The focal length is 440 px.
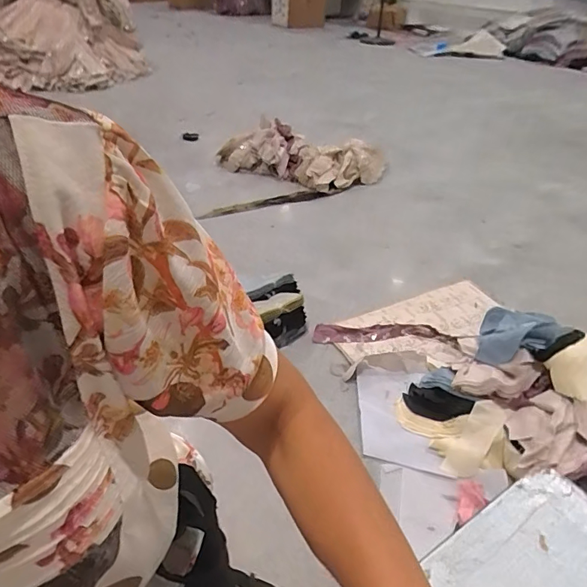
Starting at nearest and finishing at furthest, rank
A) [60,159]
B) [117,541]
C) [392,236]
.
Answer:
[60,159] < [117,541] < [392,236]

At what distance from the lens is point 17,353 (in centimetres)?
18.0

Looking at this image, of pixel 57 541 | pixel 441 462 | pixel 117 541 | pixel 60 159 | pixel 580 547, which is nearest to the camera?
pixel 60 159

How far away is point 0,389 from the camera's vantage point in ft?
0.58

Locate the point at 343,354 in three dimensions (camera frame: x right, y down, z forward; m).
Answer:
(0.124, 0.151, 1.104)

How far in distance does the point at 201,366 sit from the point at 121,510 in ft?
0.29

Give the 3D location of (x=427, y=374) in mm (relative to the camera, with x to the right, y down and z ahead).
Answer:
(306, 184, 1015)

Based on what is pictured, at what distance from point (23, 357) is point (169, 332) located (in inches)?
2.77

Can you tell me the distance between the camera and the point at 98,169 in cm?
19.0

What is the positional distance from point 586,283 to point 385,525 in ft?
4.62

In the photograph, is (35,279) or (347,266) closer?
(35,279)

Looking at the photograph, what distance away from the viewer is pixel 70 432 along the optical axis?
206mm

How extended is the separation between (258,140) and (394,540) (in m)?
1.78

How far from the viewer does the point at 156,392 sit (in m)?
0.24

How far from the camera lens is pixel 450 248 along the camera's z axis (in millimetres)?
1577

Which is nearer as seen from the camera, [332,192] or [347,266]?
[347,266]

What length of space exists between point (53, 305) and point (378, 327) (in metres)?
1.03

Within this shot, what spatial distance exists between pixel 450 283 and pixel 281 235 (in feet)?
1.98

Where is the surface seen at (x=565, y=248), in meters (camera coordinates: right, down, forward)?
(0.909, -0.149, 1.485)

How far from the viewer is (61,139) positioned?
7.18 inches

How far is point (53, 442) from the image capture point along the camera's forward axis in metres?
0.20

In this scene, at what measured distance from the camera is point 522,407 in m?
0.86

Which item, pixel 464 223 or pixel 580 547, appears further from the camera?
pixel 464 223
